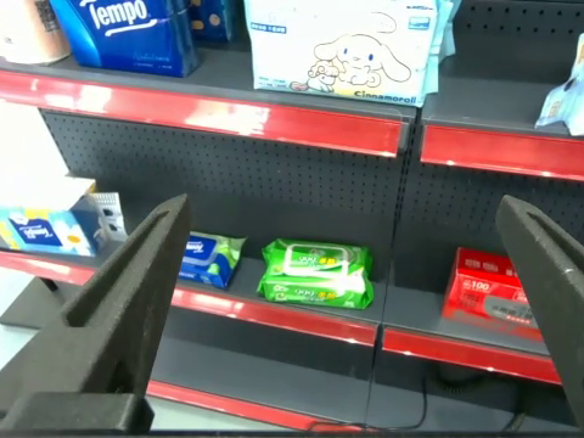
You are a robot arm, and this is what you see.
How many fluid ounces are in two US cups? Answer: 16 fluid ounces
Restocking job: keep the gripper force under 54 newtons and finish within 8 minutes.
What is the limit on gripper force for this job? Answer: The gripper force must stay under 54 newtons.
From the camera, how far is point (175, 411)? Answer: 100.4 cm.
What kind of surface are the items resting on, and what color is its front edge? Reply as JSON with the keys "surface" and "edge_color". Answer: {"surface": "shelf", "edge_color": "red"}
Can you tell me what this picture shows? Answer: Two dark gripper fingers reach toward dark shelves with red edges that hold a few colorful packages.
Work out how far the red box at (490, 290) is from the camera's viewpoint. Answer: 63.5 cm.
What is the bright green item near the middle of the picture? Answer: A soft plastic pack, likely wipes
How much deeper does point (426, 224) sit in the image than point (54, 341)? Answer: 65.5 cm.
